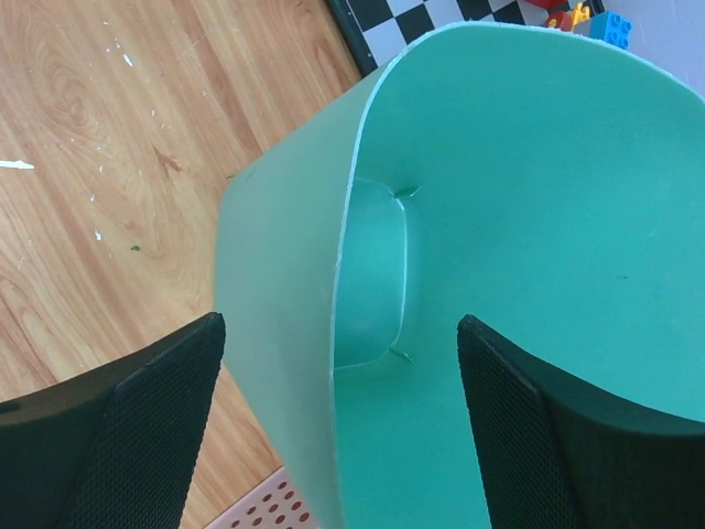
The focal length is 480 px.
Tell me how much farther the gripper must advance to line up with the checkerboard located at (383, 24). 33.0 centimetres forward.
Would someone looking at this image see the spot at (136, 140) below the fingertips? No.
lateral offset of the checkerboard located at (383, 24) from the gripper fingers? My estimate is 2.7 centimetres to the right.
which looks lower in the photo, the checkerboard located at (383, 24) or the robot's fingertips The robot's fingertips are lower in the photo.
